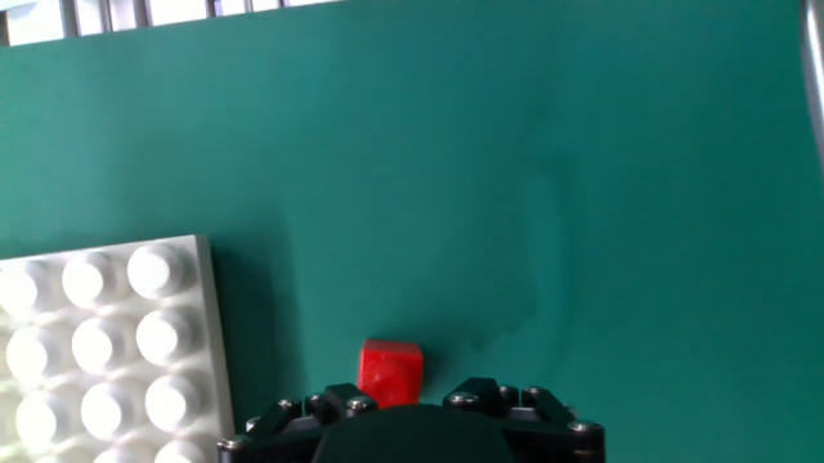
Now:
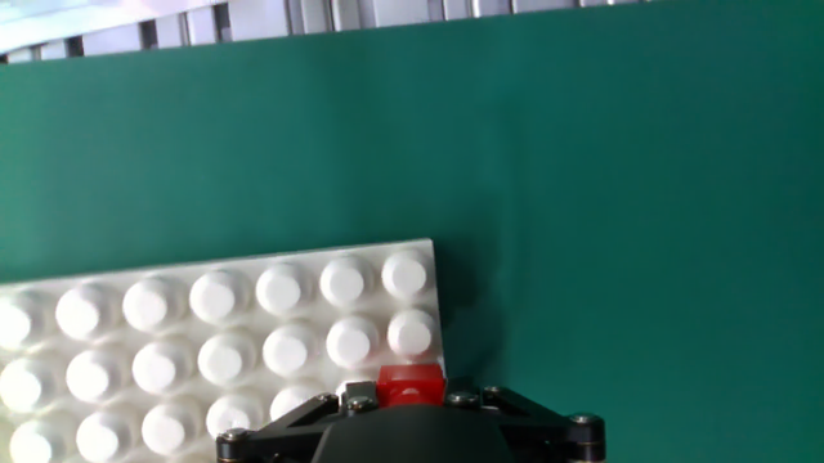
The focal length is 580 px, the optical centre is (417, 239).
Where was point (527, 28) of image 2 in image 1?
[306, 22]
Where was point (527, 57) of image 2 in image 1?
[307, 50]
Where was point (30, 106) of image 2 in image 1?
out of view
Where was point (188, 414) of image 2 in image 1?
out of view
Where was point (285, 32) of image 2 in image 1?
[62, 35]
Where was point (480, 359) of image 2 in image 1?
[272, 367]
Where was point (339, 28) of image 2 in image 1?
[116, 29]
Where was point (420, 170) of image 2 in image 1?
[198, 167]
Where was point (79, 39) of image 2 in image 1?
out of view
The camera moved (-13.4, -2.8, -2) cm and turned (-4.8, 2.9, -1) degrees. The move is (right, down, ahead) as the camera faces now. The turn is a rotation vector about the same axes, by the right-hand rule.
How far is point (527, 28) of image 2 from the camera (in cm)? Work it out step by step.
Match in image 1: (306, 22)
Lens distortion: small
Corrected for the turn = (306, 22) rotated by (4.8, -2.9, 1) degrees = (275, -40)
Disparity in x = 275 − 527 = -252 px
Pixels from centre = 275 − 417 = -142 px
Depth = (focal length × move right − pixels from centre × move ahead) ÷ disparity = (580 × (-13.4) − (-142) × (-2)) ÷ (-252) = (-7772 − 284) ÷ (-252) = -8056 ÷ (-252) = 32.0 cm
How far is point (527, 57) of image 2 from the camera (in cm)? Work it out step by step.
Match in image 1: (307, 50)
Lens distortion: small
Corrected for the turn = (307, 50) rotated by (4.8, -2.9, 1) degrees = (276, -10)
Disparity in x = 276 − 527 = -251 px
Pixels from centre = 276 − 417 = -141 px
Depth = (focal length × move right − pixels from centre × move ahead) ÷ disparity = (580 × (-13.4) − (-141) × (-2)) ÷ (-251) = (-7772 − 282) ÷ (-251) = -8054 ÷ (-251) = 32.1 cm
